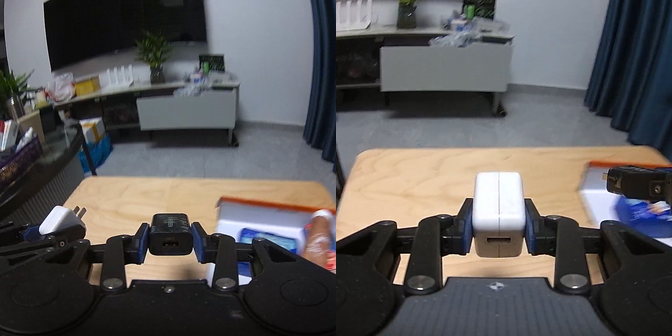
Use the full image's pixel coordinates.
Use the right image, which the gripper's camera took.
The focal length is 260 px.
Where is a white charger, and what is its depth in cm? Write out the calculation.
Position in the image: (499, 214)
Opposite edges: (472, 215), (525, 215)
Size in pixels = 525 - 472 = 53 px
Physical size ≈ 2.4 cm
Distance from the camera = focal length × physical size / size in pixels = 260 × 2.4 / 53 = 11.8 cm
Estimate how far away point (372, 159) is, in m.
0.361
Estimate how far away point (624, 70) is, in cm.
152.9
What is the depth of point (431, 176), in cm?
35.3
